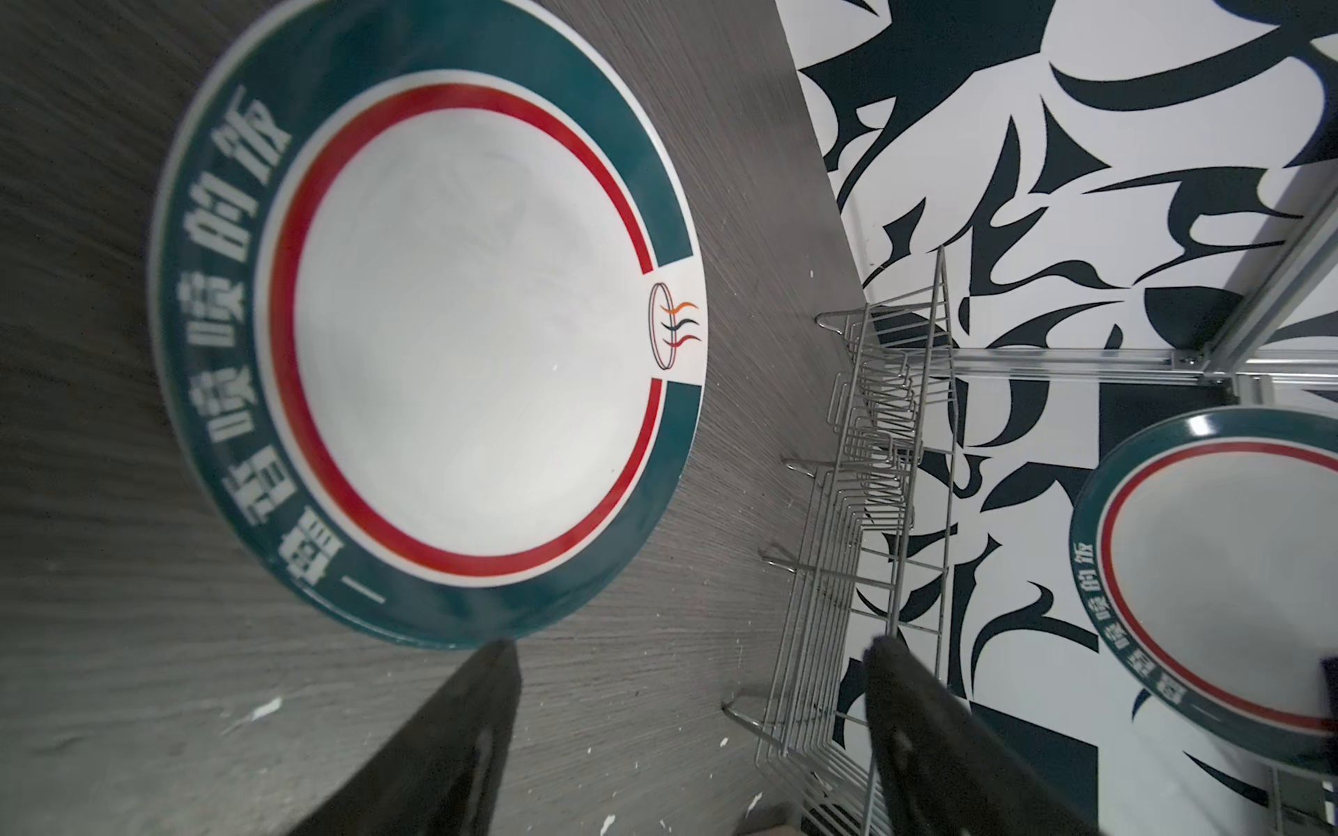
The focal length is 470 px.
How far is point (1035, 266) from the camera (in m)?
0.587
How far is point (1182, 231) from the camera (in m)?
0.489
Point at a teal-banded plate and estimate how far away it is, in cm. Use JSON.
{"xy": [429, 285], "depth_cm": 15.1}
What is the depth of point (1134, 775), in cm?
54.1
